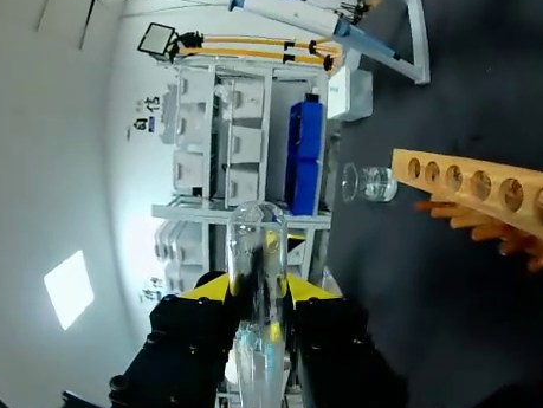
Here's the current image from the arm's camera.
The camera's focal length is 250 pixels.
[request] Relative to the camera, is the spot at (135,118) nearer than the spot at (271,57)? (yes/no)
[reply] no
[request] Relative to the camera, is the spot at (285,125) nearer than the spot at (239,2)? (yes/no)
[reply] no
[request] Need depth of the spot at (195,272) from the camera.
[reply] That's 6.8 ft.
